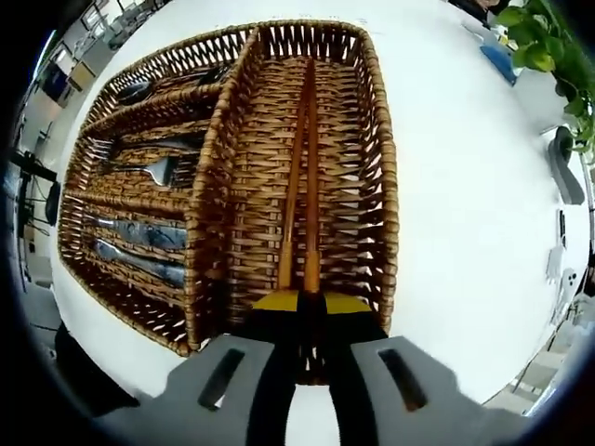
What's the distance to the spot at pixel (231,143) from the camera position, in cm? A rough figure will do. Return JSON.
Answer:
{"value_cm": 12}
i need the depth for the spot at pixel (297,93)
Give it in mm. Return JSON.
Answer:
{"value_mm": 146}
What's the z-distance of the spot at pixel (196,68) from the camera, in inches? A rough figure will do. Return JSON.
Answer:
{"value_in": 6}
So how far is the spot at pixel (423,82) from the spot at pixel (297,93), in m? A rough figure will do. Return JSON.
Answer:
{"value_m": 0.14}
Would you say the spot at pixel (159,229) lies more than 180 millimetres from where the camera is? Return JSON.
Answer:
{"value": false}
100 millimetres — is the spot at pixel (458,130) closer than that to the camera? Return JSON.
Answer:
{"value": false}
